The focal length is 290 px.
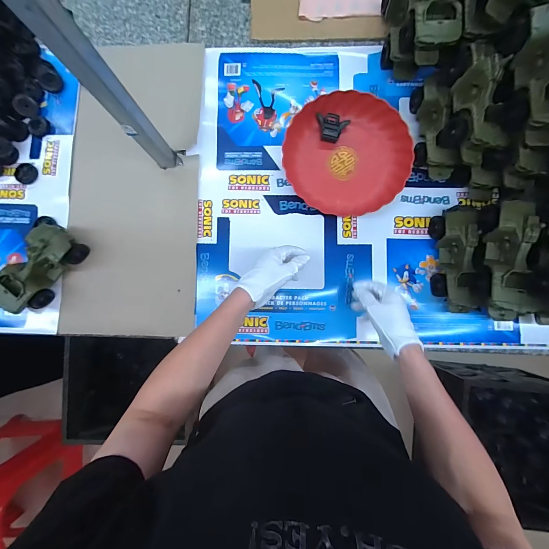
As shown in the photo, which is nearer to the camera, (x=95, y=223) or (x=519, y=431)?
(x=95, y=223)

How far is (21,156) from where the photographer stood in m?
0.622

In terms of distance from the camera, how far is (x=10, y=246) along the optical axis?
0.622 m

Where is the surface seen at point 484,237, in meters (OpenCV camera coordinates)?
(0.351, -0.062, 0.487)

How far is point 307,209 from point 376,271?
0.186m

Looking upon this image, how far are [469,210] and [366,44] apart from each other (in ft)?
1.360

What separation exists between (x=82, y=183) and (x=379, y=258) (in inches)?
25.56

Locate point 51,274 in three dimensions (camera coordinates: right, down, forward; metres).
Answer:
(-0.447, 0.000, 0.584)

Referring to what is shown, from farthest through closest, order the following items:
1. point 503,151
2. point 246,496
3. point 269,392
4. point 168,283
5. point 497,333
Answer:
point 168,283, point 497,333, point 503,151, point 269,392, point 246,496

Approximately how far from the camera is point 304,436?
1.237 feet

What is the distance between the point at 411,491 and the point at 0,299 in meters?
0.711

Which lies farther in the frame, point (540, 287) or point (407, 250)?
point (407, 250)

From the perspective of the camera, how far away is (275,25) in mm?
622

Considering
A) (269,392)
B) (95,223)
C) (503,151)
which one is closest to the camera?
(269,392)

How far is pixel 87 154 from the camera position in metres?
0.627

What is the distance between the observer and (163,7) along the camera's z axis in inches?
25.24

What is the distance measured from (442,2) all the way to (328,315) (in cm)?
55.8

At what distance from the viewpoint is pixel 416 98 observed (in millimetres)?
573

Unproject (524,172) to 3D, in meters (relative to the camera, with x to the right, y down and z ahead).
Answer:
(0.407, -0.165, 0.473)

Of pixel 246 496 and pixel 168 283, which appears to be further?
pixel 168 283

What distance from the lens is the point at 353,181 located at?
594 mm

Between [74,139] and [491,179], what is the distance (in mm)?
830

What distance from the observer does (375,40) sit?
0.617 m
